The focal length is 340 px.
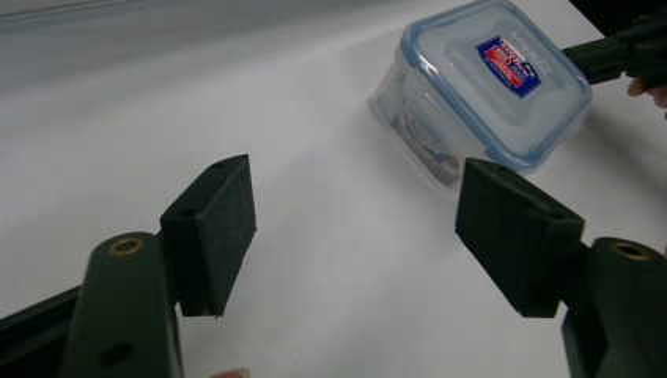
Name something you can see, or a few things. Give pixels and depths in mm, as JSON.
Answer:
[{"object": "red-and-blue label", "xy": [508, 66], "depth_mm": 186}]

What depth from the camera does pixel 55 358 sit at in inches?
2.38

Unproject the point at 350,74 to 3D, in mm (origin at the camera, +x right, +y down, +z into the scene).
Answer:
(10, -72, 214)

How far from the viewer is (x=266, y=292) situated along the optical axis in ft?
0.45

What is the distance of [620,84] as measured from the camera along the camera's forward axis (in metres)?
0.38

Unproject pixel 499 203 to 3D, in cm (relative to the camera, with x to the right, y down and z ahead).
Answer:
(4.2, 0.4, 8.7)

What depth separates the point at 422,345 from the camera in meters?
0.15

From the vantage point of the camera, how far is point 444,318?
0.16m

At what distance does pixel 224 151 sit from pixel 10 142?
0.08 metres

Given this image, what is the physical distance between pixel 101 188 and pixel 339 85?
0.442 ft

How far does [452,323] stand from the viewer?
16.4 centimetres

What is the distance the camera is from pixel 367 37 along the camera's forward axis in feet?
0.78

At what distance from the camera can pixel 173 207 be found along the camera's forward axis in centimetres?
7.6

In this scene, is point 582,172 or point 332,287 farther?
point 582,172

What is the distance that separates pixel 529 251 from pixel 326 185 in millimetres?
108

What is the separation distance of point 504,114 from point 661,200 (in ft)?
0.80

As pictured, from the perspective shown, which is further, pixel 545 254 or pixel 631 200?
pixel 631 200

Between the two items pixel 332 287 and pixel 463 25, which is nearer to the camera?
pixel 332 287
